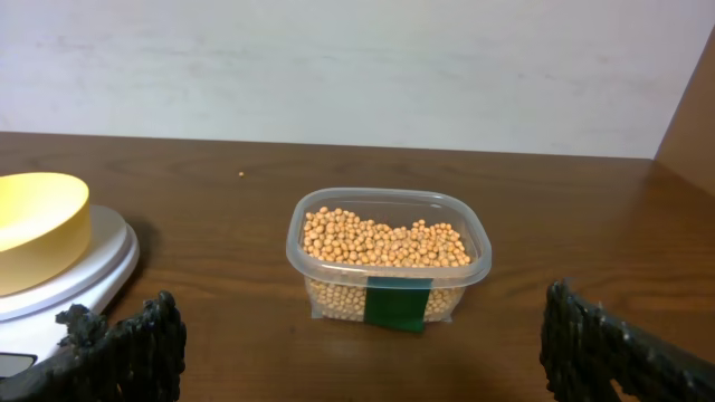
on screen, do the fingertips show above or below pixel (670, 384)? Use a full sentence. The fingertips appear above pixel (670, 384) in the image.
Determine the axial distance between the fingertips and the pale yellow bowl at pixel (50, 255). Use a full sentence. Along where the gripper points, the separation between its tips and the pale yellow bowl at pixel (50, 255) is 145 millimetres.
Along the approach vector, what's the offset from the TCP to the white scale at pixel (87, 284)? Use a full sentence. Moving straight along its axis, the tool tip reaches the level of the white scale at pixel (87, 284) after 153 millimetres.
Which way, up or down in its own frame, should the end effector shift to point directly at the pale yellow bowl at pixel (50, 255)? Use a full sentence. For pointing at the pale yellow bowl at pixel (50, 255), the required vertical shift in the tool frame is down.
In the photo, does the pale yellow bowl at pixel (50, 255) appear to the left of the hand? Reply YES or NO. YES
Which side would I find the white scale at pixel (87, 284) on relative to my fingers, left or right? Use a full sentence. In the photo, the white scale at pixel (87, 284) is found to the left of the gripper.
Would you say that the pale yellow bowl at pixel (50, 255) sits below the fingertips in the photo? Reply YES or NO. NO.
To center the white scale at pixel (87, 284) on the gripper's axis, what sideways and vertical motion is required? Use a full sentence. To line the gripper up with the white scale at pixel (87, 284) in its own frame, it should move 208 millimetres to the left and 105 millimetres down.
